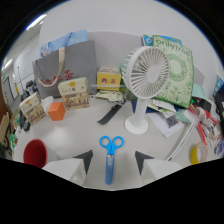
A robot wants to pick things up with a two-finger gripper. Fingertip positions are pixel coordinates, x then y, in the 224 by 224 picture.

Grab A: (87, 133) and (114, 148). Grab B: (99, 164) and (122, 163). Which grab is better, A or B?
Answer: B

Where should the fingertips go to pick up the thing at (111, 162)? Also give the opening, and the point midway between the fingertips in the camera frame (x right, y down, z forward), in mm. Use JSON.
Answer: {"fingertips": [[101, 159], [119, 160]], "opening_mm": 42, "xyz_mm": [-4, 107, 178]}

